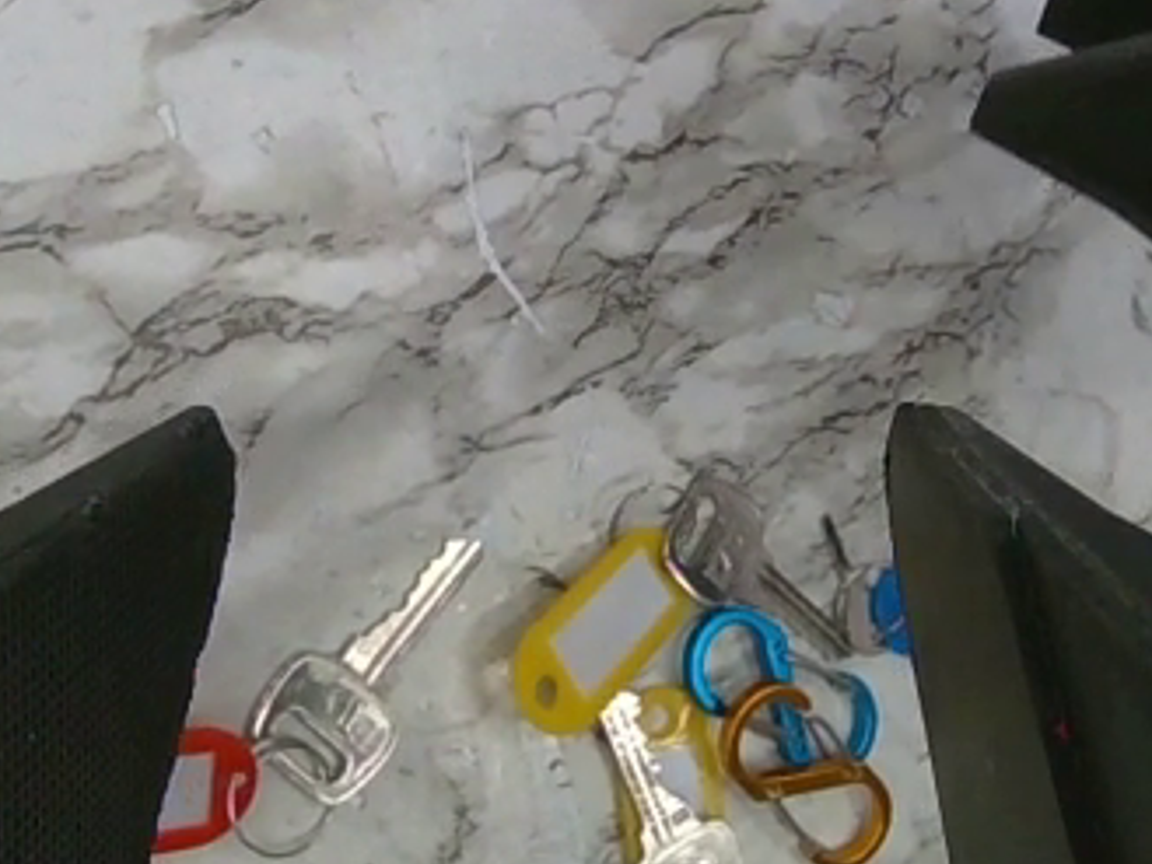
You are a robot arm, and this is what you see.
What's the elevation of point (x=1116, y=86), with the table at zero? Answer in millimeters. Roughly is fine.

94

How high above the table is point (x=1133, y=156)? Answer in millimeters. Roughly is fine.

90

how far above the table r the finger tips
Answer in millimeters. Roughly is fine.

111

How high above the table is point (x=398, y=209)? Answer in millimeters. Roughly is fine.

0

